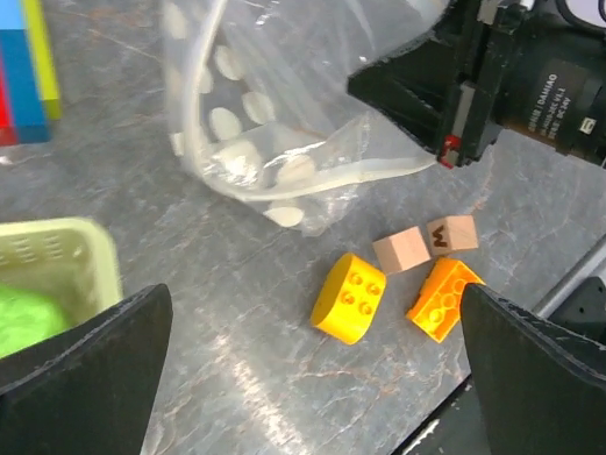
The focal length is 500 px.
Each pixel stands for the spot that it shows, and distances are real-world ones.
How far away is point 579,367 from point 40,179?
0.341m

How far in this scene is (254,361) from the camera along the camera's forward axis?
0.367 meters

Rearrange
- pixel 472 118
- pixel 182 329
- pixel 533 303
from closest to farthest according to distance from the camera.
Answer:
pixel 472 118 → pixel 182 329 → pixel 533 303

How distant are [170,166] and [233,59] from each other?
9.5 cm

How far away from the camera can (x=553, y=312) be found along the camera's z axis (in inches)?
19.15

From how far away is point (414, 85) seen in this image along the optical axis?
0.280 meters

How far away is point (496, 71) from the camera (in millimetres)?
221

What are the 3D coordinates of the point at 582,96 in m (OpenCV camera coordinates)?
(0.121, -0.057, 0.213)

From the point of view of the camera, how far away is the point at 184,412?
0.341 m

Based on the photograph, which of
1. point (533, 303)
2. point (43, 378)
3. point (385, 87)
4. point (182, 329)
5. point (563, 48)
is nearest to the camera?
point (43, 378)

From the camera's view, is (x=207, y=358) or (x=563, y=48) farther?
(x=207, y=358)

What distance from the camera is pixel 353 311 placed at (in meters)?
0.363

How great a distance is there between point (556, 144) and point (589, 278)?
1.139 ft

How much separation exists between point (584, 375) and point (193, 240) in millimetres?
315

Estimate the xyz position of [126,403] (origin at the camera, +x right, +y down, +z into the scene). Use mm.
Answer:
(-40, 40, 115)

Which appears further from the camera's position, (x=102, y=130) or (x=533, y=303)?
(x=533, y=303)

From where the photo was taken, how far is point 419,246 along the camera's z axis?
16.07 inches

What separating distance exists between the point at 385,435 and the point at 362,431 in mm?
21

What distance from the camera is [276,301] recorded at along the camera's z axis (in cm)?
38.3

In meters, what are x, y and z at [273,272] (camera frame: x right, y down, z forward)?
(-0.022, 0.035, 0.387)

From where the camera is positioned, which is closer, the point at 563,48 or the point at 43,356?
the point at 43,356

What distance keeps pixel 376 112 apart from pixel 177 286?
0.181m

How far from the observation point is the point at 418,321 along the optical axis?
16.29 inches
